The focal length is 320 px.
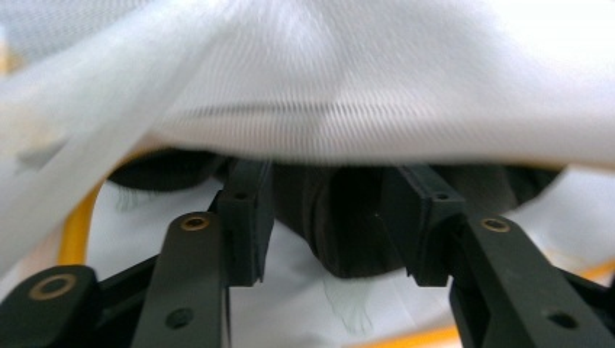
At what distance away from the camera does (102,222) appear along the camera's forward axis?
12.9 centimetres

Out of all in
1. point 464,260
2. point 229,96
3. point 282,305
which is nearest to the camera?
point 464,260

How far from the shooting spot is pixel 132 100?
3.53 inches

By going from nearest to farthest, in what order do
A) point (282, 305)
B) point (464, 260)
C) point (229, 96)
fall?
point (464, 260) < point (229, 96) < point (282, 305)

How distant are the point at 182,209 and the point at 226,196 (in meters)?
0.07

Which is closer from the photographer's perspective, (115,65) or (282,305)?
(115,65)

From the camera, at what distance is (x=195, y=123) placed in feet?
0.31

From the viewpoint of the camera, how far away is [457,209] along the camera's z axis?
75 millimetres

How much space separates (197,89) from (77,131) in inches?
1.37

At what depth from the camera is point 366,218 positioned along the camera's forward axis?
0.13 m

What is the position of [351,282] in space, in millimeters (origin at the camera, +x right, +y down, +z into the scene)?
(21, 50, 144)

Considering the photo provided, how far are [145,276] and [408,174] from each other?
70 mm

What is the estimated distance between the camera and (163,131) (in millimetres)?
93

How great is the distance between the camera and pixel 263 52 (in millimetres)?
99

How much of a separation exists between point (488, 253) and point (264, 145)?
65 mm

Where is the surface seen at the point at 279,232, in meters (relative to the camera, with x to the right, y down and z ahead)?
(-0.013, 0.028, 0.147)

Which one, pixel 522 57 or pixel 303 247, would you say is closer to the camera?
pixel 522 57

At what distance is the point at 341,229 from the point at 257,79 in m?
0.07

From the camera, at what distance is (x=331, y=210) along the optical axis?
0.13m

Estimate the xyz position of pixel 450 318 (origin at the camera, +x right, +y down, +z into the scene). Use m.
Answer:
(0.068, 0.069, 0.148)

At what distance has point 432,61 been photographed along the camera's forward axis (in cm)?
10.1

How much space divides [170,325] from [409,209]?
6.1cm
